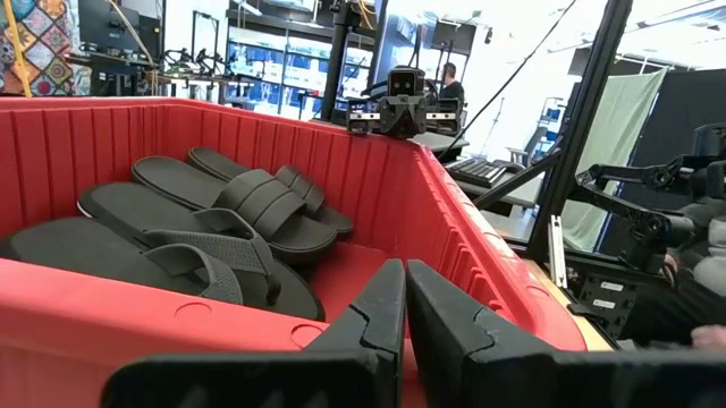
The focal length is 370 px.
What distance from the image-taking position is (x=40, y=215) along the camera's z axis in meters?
0.38

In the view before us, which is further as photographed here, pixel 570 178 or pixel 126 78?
pixel 126 78

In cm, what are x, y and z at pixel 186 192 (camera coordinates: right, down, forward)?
(-22.1, -2.0, 45.0)

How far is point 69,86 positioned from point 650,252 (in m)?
7.55

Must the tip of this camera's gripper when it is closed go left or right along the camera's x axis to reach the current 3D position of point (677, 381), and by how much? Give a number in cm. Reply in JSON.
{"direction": "right", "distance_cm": 2.0}

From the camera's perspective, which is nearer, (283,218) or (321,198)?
(283,218)

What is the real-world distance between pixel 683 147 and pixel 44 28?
820.1 centimetres

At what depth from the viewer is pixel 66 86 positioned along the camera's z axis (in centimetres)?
575.4

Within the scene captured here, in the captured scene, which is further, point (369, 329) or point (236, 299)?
point (236, 299)

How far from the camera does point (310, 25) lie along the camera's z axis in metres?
5.44

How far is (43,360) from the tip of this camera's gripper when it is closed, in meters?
0.11

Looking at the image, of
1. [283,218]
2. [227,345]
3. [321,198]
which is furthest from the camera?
[321,198]

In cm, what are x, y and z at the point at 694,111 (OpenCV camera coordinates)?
(255.5, -75.1, 282.5)

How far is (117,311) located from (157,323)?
0.042 ft

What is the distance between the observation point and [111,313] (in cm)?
10.5

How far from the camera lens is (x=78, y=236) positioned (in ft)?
1.05

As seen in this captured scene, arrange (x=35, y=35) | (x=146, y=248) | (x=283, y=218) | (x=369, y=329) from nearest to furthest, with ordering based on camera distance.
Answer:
(x=369, y=329)
(x=146, y=248)
(x=283, y=218)
(x=35, y=35)

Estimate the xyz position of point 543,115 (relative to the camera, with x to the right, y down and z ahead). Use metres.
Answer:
(2.517, -1.320, 5.172)

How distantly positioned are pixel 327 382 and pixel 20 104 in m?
0.46

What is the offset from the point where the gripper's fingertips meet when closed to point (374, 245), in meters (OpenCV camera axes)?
(0.006, 0.048, 0.559)

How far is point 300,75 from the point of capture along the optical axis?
219.01 inches

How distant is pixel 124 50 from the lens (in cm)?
422.1

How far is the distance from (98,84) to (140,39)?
72.1 cm

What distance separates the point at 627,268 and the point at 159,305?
37.86 inches

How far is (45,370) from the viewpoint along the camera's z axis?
0.11m

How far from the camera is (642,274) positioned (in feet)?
2.60

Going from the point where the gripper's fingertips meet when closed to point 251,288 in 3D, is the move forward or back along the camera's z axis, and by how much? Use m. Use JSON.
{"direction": "forward", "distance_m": 0.229}
